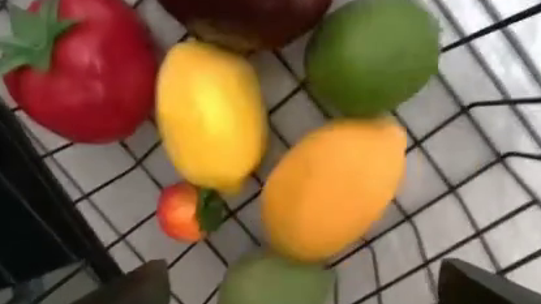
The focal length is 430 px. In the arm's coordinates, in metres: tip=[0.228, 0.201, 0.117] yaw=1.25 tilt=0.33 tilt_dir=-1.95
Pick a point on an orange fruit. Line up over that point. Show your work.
Orange fruit: pixel (333, 185)
Where the gripper would land: (349, 199)
Error right in the image ≈ -0.007 m
Error up in the image ≈ 0.005 m
Image right, in the arm's axes = (cos(yaw), sin(yaw)) = (cos(1.25), sin(1.25)) = (0.315, 0.949)
Image up, in the arm's axes = (-sin(yaw), cos(yaw)) = (-0.949, 0.315)
Move = error right * image right + error up * image up = -0.007 * (0.315, 0.949) + 0.005 * (-0.949, 0.315) = (-0.007, -0.005) m
Target = tip + move = (0.228, 0.201) + (-0.007, -0.005) = (0.221, 0.196) m
Distance to move = sqrt((-0.007)^2 + (-0.005)^2) = 0.009 m
Lined up before moving (within 0.02 m)? 0.009 < 0.02, so yes
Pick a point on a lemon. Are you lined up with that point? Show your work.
Lemon: pixel (211, 111)
Where the gripper would land: (349, 199)
Error right in the image ≈ -0.060 m
Error up in the image ≈ 0.033 m
Image right, in the arm's axes = (cos(yaw), sin(yaw)) = (cos(1.25), sin(1.25)) = (0.315, 0.949)
Image up, in the arm's axes = (-sin(yaw), cos(yaw)) = (-0.949, 0.315)
Move = error right * image right + error up * image up = -0.060 * (0.315, 0.949) + 0.033 * (-0.949, 0.315) = (-0.050, -0.047) m
Target = tip + move = (0.228, 0.201) + (-0.050, -0.047) = (0.178, 0.154) m
Distance to move = sqrt((-0.050)^2 + (-0.047)^2) = 0.069 m
Lined up (within 0.02 m)? 0.069 >= 0.02, so no
